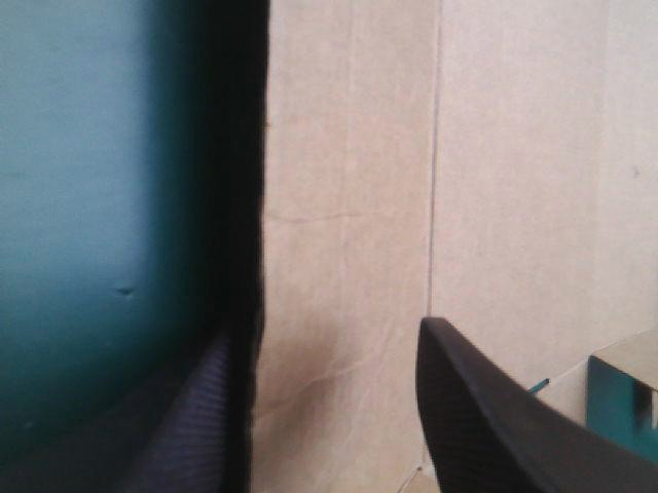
- I need to know: is the spot at pixel (x=215, y=260) nearer the camera than the spot at pixel (x=524, y=164) is?
- yes
- How far away from the viewer does the spot at pixel (x=476, y=214) sit? Give it in inches.
- Its depth is about 7.9 inches.
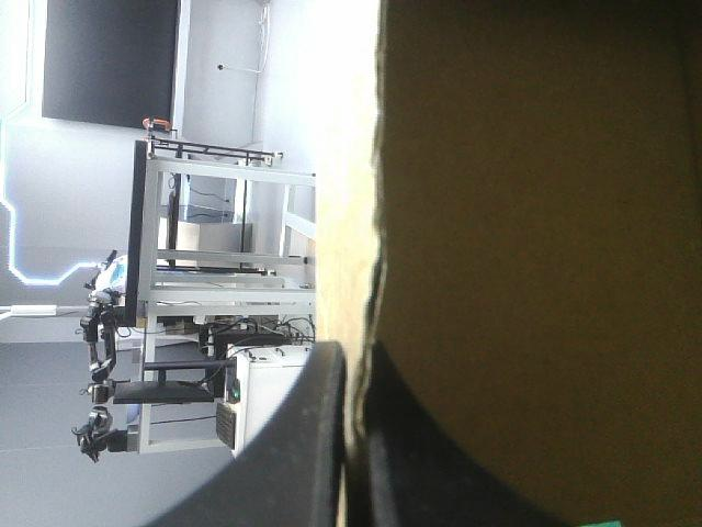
- I need to know: is the spot at pixel (x=274, y=174) nearer the camera than the spot at pixel (x=67, y=159) is?
- yes
- How far away from the viewer does the spot at pixel (x=231, y=108) sit? Give it in inches.
- Its depth is about 189.5 inches.
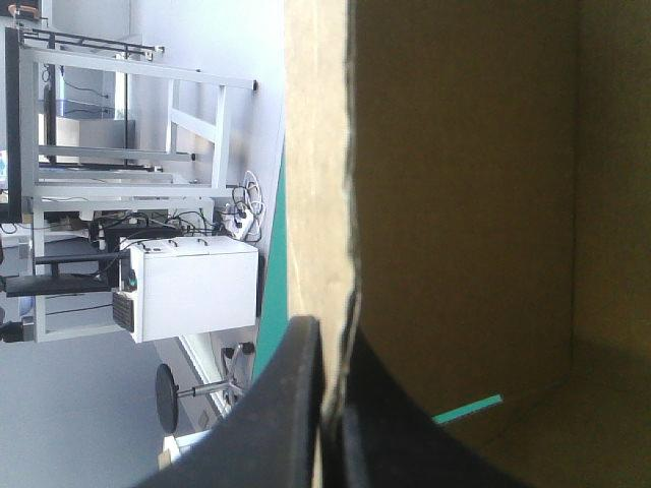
- I need to know: is the spot at pixel (x=168, y=419) nearer the camera than the spot at pixel (x=234, y=459) is?
- no
- How far away from the viewer does the spot at pixel (x=273, y=146) sit? Give it in inches.
- Its depth is about 104.8 inches.
